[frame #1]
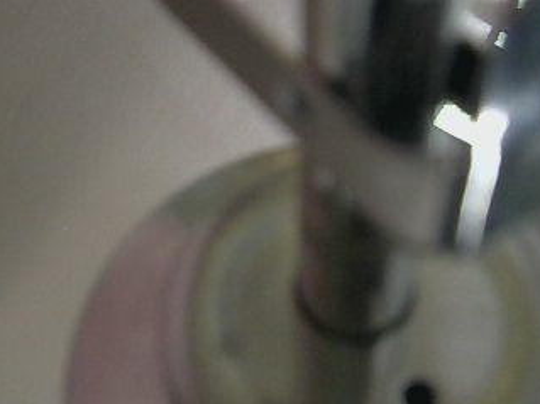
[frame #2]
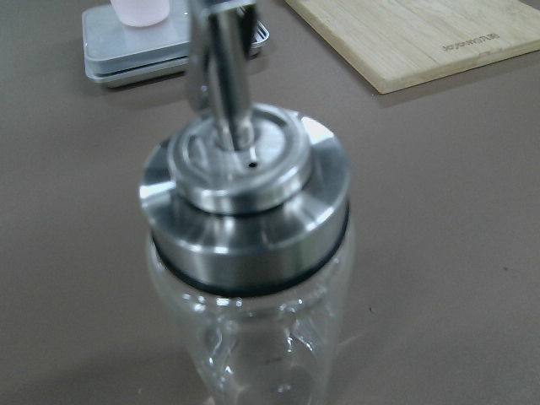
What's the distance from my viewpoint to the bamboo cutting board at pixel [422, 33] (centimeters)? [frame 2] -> 43.1 cm
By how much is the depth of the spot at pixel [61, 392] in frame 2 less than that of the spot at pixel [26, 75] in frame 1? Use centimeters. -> 10.9 cm
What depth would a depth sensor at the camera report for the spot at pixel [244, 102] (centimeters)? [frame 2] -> 8.0 cm
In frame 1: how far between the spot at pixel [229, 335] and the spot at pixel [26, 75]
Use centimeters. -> 19.5 cm
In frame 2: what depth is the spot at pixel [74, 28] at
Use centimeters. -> 53.1 cm
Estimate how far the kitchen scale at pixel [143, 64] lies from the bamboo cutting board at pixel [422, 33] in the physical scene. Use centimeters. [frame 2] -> 30.5 cm
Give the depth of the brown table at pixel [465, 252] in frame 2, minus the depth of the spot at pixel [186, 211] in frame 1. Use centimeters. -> 6.0 cm
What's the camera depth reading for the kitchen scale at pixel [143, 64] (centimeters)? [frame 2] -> 40.7 cm
